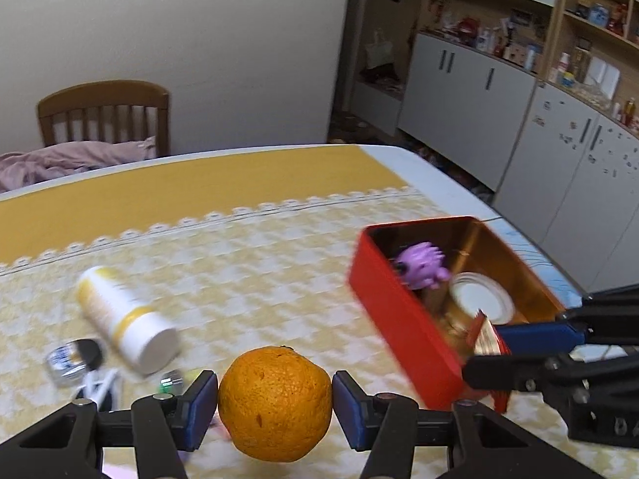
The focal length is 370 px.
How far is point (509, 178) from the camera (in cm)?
175.6
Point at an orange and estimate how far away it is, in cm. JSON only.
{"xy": [275, 404], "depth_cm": 13.7}
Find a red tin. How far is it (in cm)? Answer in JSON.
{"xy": [401, 326], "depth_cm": 29.4}
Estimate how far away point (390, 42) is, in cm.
244.1
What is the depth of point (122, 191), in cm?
46.6
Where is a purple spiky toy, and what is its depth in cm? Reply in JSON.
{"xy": [420, 266], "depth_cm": 33.5}
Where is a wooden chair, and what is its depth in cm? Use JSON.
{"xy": [103, 115], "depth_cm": 94.3}
